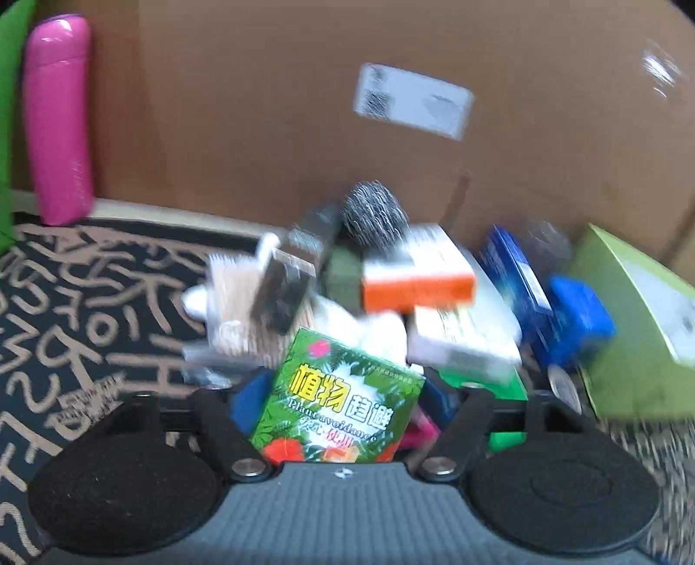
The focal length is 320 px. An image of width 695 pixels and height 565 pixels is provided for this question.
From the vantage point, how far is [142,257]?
203mm

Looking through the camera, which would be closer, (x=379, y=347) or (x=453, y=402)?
(x=453, y=402)

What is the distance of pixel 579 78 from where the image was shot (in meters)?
0.152

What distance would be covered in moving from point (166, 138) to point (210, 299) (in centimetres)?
16.3

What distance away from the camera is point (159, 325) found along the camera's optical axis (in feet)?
0.554

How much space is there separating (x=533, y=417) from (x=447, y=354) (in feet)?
0.292

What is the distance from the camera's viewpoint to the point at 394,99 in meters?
0.191

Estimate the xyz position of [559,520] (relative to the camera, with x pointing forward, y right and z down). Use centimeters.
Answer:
(3.7, 3.8, 4.0)

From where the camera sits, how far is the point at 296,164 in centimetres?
23.1

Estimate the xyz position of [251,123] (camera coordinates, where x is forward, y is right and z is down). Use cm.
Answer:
(20.8, -6.8, -12.7)

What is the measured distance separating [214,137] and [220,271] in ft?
0.409

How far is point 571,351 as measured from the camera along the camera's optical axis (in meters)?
0.189

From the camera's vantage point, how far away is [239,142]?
219mm

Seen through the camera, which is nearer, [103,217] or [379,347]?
[379,347]

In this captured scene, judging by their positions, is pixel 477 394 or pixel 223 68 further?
pixel 223 68

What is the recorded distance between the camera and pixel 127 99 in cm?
18.6

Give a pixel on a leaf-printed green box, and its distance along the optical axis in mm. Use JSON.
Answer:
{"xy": [336, 400], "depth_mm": 115}

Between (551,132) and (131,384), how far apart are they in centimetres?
32.7
